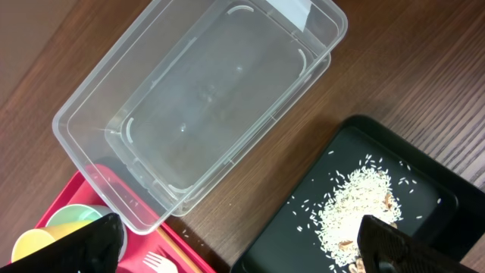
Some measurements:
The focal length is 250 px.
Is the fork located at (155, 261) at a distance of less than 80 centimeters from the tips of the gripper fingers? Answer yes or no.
yes
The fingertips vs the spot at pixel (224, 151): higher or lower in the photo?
lower
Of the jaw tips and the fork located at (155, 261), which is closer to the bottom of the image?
the fork located at (155, 261)
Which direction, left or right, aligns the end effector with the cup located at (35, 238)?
left
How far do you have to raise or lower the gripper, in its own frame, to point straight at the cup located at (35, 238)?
17.1 centimeters down
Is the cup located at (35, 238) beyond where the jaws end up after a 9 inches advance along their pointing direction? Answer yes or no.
no
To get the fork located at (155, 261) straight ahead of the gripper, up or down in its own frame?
down
